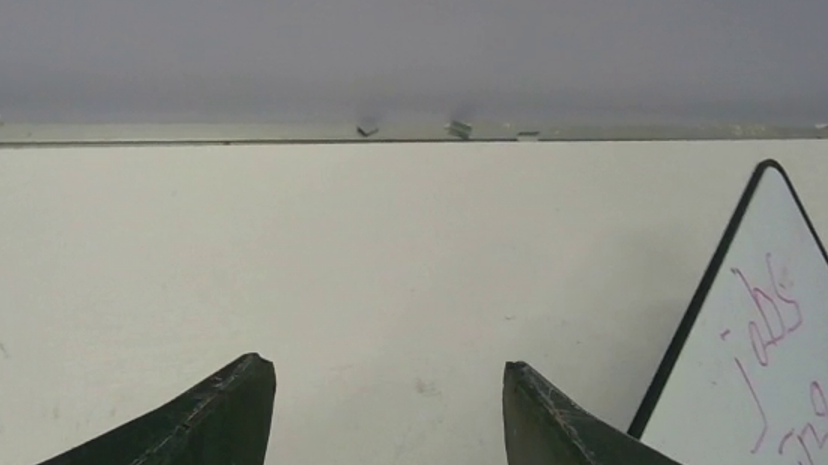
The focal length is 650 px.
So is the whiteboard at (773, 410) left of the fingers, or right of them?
Right for the whiteboard at (773, 410).

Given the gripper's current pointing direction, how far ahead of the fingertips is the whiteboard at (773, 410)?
Still 10.9 cm.

